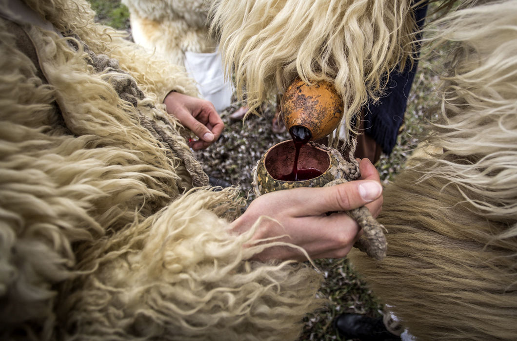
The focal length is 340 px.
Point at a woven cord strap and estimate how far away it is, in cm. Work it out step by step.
Pixel: (364, 215)
Endpoints: (352, 139), (377, 259)
Apparent span = √((377 − 352)² + (259 − 139)²) = 123 px
True span ≈ 12.0 cm
Distance from the camera = focal length × true span ÷ apparent span = 340 × 12.0 ÷ 123 = 33.2 cm
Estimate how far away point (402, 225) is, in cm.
41.5
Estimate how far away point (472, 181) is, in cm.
35.6
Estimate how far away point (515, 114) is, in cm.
33.4
